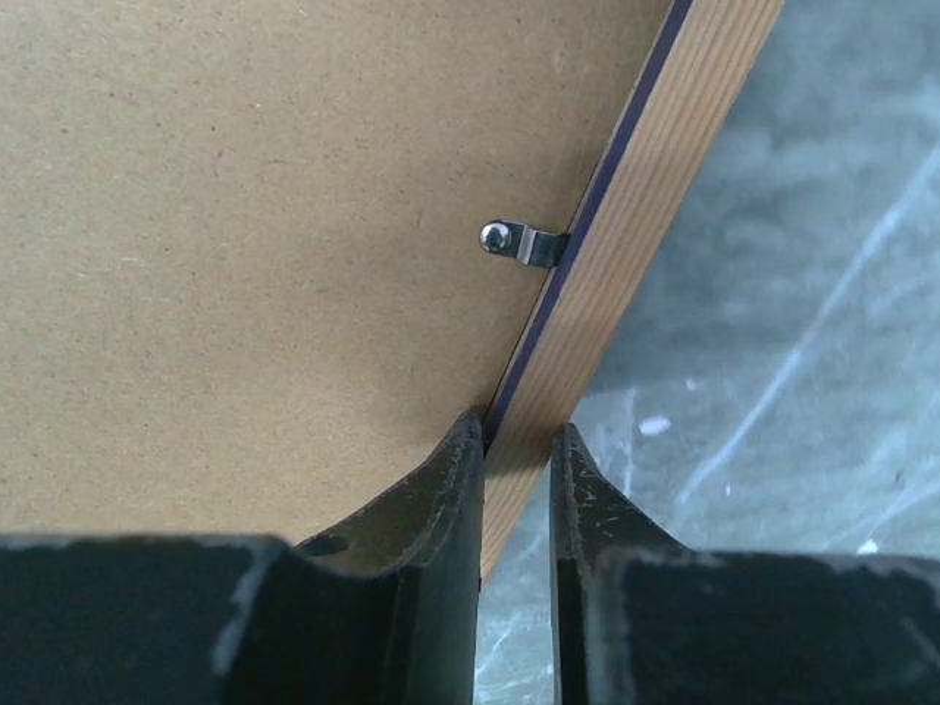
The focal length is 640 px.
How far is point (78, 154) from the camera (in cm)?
10.8
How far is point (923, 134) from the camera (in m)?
0.140
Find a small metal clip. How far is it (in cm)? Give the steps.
Position in the image: (513, 241)
Edge pixels: (480, 233), (563, 253)
Size in the image = sqrt((563 - 480)**2 + (253 - 233)**2) = 85 px
Actual size ~ 1.8 cm
Distance from the camera = focal length * actual size / size in the image = 640 * 1.8 / 85 = 13.6 cm
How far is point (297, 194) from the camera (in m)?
0.119
